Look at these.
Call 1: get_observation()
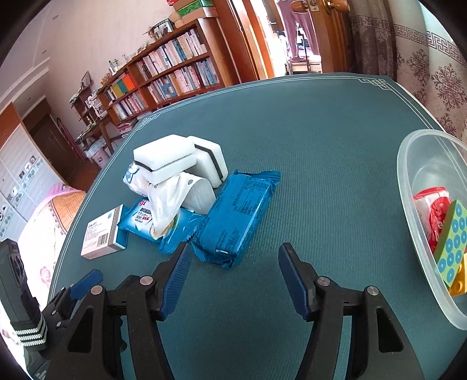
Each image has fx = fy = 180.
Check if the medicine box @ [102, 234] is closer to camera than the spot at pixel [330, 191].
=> no
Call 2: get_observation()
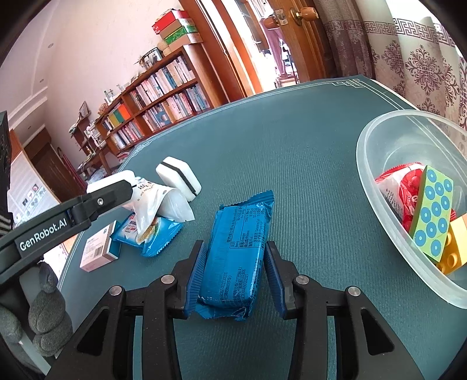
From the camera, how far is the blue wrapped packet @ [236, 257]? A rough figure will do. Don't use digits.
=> eleven centimetres
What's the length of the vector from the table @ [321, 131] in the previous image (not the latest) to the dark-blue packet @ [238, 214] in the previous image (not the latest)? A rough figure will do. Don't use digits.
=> sixteen centimetres
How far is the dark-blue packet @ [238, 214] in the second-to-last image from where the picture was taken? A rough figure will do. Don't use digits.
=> fifteen centimetres
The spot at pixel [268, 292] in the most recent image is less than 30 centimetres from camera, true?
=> yes
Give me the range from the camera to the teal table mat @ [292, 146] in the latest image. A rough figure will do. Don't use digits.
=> twenty-two centimetres
